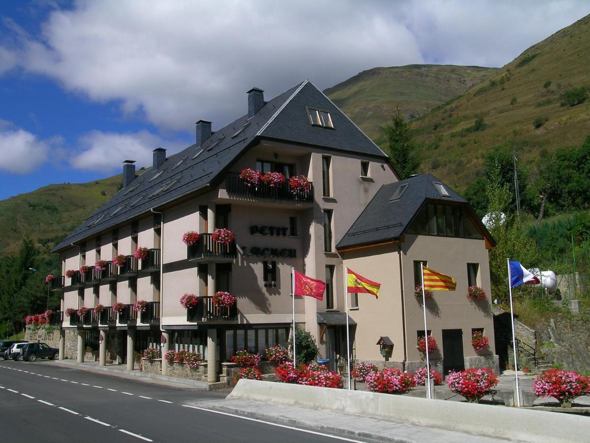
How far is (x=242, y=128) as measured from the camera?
105 ft

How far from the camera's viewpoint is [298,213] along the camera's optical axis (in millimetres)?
28562

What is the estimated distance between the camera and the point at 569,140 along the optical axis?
77250 mm

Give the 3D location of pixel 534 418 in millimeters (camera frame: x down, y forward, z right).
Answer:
(3814, 11156, 4644)

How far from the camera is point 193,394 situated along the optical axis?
22312mm

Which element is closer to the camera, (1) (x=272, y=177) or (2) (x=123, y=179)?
(1) (x=272, y=177)

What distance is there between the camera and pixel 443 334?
26.2 m

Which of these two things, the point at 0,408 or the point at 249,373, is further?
the point at 249,373

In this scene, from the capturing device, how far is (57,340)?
181ft

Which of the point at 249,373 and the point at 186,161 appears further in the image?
the point at 186,161

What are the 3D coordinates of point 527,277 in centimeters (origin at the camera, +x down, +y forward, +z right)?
(187, 1930, 782)

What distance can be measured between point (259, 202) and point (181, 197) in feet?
12.3

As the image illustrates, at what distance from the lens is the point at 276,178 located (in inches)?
1043

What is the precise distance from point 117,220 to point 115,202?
1065cm

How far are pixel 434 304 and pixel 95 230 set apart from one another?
77.8ft

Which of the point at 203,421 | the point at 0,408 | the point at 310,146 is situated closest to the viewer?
the point at 203,421

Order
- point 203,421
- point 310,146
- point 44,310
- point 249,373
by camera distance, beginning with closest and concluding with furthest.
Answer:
point 203,421 < point 249,373 < point 310,146 < point 44,310

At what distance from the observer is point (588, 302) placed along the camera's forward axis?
3569 centimetres

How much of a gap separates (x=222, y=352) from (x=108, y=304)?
14.5 m

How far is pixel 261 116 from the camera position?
31.3 meters

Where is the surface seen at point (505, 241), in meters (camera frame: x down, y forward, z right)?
(1.26, 36.25, 13.29)

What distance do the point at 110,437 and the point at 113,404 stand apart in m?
6.42

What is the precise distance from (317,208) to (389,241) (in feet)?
14.0
